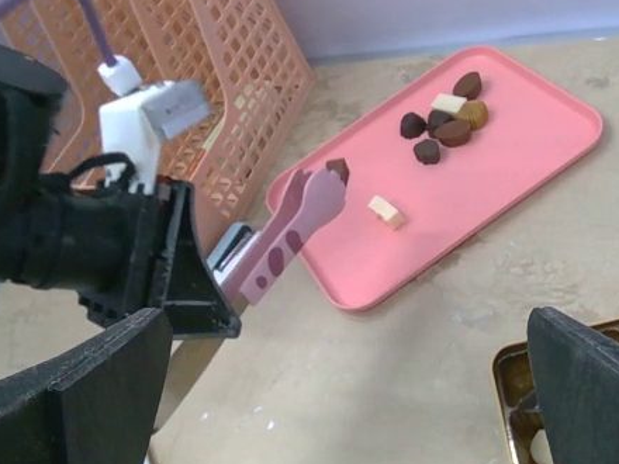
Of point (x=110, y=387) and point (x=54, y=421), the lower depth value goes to point (x=54, y=421).
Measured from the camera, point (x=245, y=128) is 69.3 cm away.
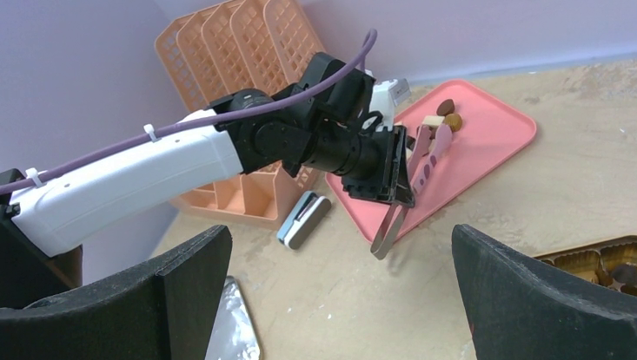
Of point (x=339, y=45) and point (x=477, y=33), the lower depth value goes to point (x=477, y=33).
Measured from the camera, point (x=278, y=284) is 60.1 cm away.
